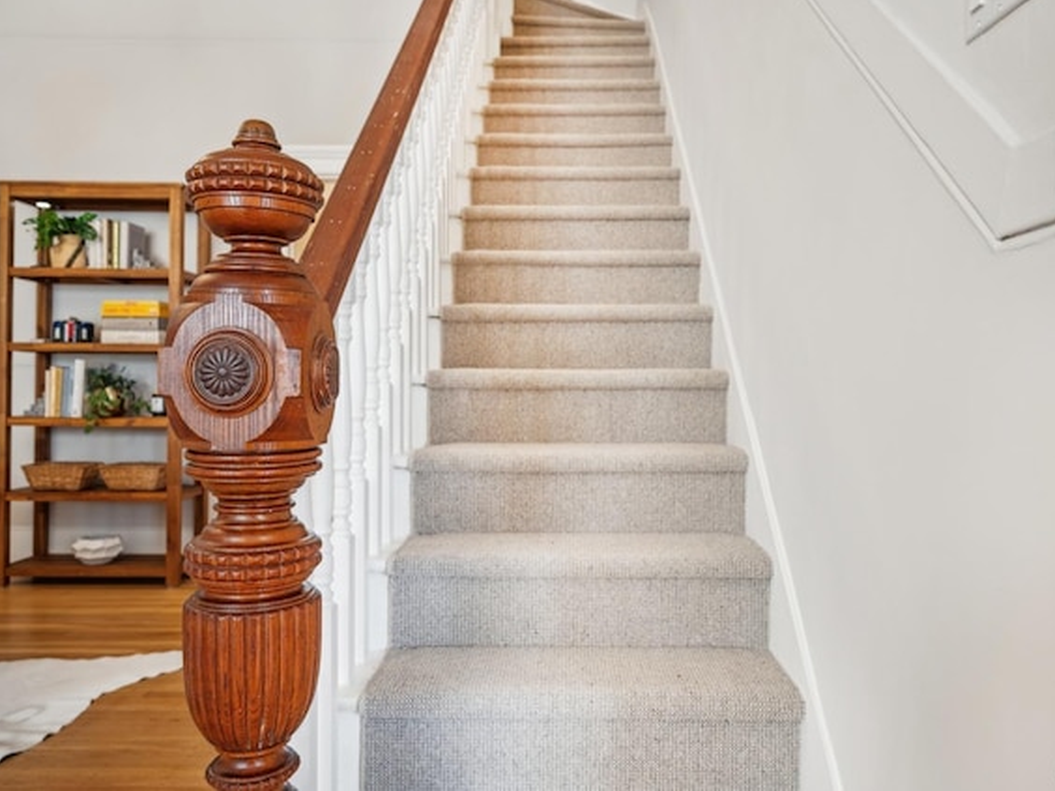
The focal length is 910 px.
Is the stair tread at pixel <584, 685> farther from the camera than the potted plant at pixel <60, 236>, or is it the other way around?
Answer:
Depth comparison of the stair tread at pixel <584, 685> and the potted plant at pixel <60, 236>: the farther is the potted plant.
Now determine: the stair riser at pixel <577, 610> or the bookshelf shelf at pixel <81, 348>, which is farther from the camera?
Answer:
Seen from the camera, of the stair riser at pixel <577, 610> and the bookshelf shelf at pixel <81, 348> the further one is the bookshelf shelf.
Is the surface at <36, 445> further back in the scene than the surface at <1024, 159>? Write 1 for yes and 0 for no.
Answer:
1
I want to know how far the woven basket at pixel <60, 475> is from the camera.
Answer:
The woven basket at pixel <60, 475> has a depth from the camera of 413 cm.
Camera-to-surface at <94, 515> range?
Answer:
The surface at <94, 515> has a depth from the camera of 445 cm.
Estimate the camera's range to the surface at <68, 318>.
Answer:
From the look of it, the surface at <68, 318> is 438 cm from the camera.
